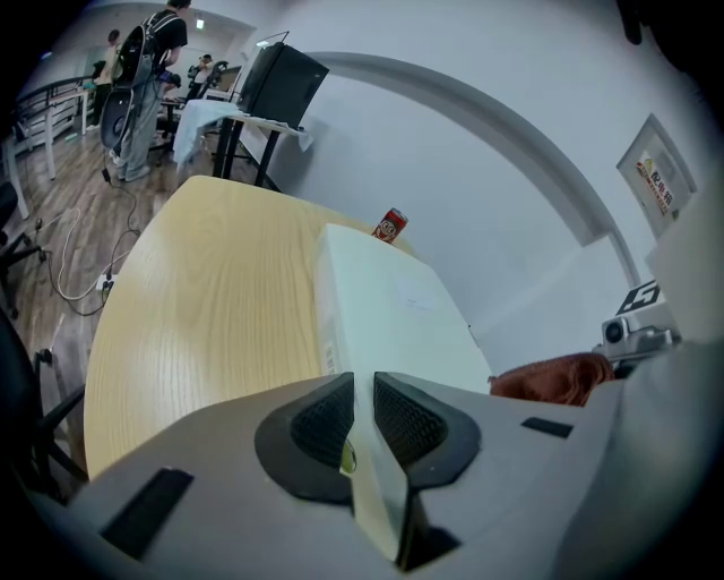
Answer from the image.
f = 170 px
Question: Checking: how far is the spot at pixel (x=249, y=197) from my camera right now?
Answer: Somewhere near 26 cm.

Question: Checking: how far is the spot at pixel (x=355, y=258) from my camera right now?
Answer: Somewhere near 19 cm.

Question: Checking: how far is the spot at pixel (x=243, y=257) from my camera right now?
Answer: Somewhere near 18 cm.

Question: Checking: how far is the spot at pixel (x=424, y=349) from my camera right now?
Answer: Somewhere near 15 cm.

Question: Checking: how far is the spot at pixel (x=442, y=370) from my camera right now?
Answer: Somewhere near 15 cm.

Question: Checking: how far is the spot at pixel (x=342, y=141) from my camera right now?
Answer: Somewhere near 107 cm.

